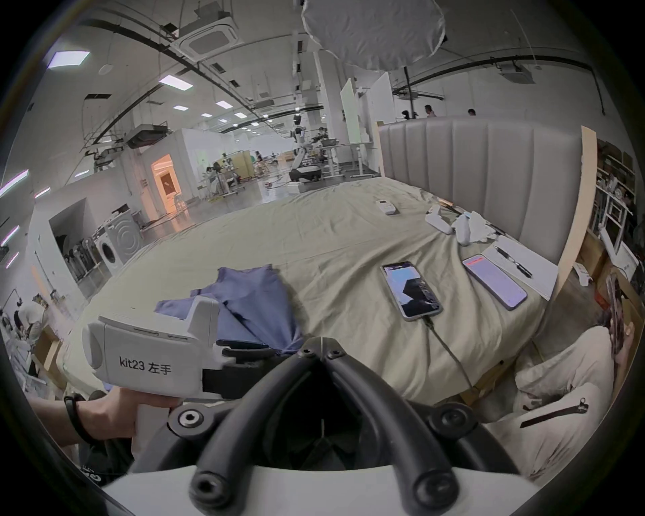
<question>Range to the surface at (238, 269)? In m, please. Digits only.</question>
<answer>0.504</answer>
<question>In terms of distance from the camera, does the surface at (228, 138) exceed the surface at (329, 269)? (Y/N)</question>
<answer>Y</answer>
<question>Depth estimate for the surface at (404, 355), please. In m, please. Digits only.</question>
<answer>0.233</answer>
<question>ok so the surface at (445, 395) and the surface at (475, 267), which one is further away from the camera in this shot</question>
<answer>surface at (475, 267)</answer>
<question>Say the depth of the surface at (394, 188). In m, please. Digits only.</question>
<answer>0.893</answer>
